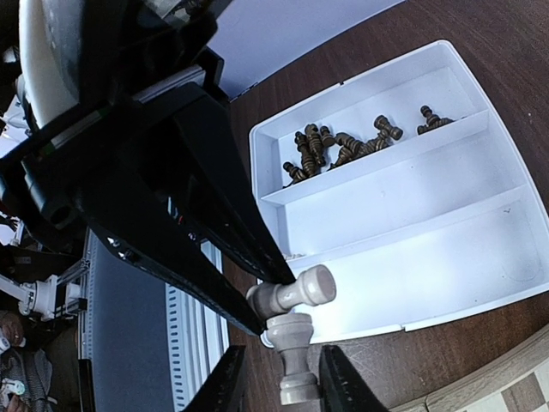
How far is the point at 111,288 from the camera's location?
543mm

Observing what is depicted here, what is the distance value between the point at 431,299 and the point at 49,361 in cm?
106.3

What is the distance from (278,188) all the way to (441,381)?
0.276 m

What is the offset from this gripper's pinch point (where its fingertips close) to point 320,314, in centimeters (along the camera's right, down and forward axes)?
(4.0, 5.6, 18.5)

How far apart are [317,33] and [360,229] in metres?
0.347

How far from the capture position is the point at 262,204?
0.333 metres

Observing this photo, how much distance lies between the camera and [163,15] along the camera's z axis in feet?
0.138

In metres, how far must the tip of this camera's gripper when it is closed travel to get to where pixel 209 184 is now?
0.066

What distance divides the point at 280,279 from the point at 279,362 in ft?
0.756

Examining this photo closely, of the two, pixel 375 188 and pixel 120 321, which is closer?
pixel 375 188

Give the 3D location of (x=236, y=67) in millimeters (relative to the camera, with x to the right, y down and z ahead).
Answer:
(-76, -244, 480)

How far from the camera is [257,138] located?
14.67 inches

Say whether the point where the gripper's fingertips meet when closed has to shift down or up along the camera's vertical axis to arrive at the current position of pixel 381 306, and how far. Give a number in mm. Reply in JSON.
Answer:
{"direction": "down", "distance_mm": 40}

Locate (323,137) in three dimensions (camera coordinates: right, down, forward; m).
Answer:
(0.052, -0.077, 0.331)

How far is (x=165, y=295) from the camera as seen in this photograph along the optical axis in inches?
16.73

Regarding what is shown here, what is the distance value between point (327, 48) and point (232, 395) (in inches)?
18.24

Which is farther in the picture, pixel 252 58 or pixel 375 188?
pixel 252 58

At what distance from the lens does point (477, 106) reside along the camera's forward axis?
0.237 m

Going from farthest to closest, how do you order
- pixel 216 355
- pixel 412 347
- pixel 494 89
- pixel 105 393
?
1. pixel 105 393
2. pixel 216 355
3. pixel 494 89
4. pixel 412 347

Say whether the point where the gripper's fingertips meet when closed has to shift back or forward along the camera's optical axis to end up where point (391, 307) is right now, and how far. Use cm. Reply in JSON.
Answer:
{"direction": "forward", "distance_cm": 14.7}

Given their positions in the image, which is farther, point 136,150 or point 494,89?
point 494,89

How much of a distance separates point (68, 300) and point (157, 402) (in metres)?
0.497

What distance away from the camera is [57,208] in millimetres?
70

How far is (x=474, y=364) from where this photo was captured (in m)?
0.180

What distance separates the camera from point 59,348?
65.4 centimetres

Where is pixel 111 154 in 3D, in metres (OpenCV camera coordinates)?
(-0.051, -0.015, 0.078)

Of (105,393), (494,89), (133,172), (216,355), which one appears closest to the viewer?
(133,172)
